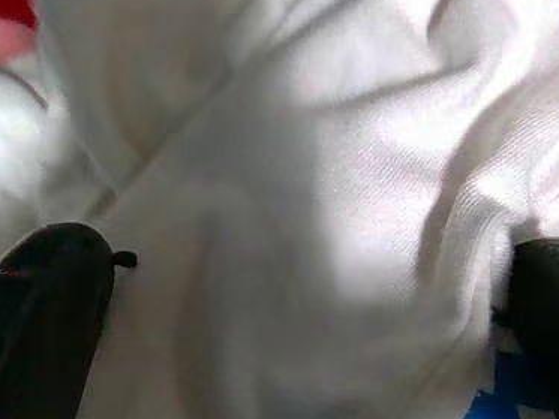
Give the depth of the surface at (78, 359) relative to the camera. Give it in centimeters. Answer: 8.5 cm
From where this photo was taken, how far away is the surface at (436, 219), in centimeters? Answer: 9.7 cm
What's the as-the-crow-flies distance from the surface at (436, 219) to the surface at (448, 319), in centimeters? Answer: 1.7 cm
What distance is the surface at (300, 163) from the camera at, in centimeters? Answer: 9.8 cm
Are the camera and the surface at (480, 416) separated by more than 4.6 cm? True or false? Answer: True
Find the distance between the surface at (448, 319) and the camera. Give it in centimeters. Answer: 8.8 cm
